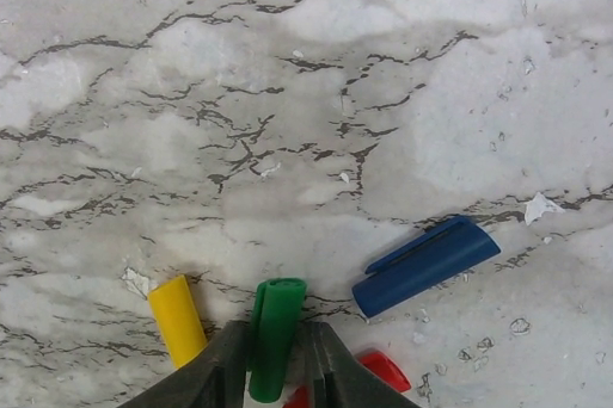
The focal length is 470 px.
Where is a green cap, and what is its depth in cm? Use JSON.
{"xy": [280, 297], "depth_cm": 14.0}
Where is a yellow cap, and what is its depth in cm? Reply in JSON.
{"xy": [171, 303], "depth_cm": 14.2}
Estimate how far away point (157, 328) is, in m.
0.154
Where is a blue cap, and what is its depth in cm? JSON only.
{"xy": [455, 246], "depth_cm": 12.9}
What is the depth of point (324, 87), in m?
0.127
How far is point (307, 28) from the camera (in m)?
0.122
